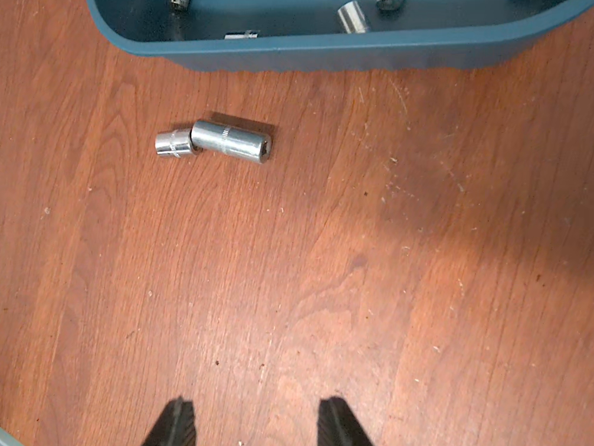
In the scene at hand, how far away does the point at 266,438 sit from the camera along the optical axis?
0.237 metres

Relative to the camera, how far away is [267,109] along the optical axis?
0.776ft

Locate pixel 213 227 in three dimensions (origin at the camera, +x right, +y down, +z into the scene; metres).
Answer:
(-0.054, 0.002, 0.248)

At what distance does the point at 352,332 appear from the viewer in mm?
222

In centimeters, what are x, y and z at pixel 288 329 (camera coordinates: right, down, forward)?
(-0.6, 5.7, 23.3)

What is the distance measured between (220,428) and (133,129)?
0.192 m

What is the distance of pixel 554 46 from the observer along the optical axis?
194 millimetres

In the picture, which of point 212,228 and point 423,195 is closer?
point 423,195

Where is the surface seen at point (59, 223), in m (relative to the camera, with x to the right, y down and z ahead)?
(-0.181, 0.000, 0.287)

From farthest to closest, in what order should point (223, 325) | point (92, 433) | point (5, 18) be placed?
1. point (5, 18)
2. point (92, 433)
3. point (223, 325)

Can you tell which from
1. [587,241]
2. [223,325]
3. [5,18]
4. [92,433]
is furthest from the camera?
[5,18]

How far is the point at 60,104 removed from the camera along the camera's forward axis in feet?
0.948

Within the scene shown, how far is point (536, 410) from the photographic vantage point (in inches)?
7.79

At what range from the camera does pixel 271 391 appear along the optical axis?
0.775ft

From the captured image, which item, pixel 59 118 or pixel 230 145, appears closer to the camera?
pixel 230 145

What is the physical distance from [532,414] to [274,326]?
131 mm

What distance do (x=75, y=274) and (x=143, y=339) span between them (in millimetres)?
73

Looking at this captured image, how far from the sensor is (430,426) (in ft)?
0.693

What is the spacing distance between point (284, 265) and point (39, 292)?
20.2 centimetres

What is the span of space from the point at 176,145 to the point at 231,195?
4.5 cm

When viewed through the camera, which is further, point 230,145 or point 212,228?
point 212,228

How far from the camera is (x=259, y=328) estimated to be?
239 millimetres

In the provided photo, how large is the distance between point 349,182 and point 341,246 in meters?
0.033
